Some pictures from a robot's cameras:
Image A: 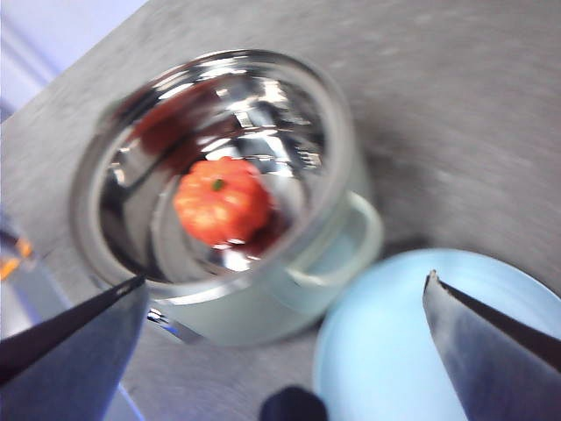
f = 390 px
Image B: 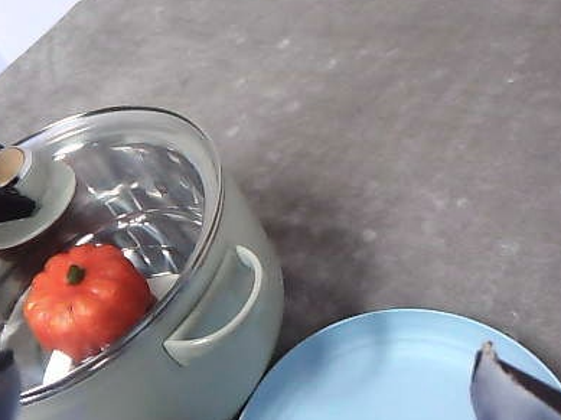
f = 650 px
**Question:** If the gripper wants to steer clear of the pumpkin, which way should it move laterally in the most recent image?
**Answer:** Right.

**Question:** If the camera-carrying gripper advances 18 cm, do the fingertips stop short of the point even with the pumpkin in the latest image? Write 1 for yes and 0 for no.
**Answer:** 1

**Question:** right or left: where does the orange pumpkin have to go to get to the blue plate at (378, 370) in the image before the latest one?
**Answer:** Right.

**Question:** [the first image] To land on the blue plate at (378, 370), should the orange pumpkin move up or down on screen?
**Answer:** Down.

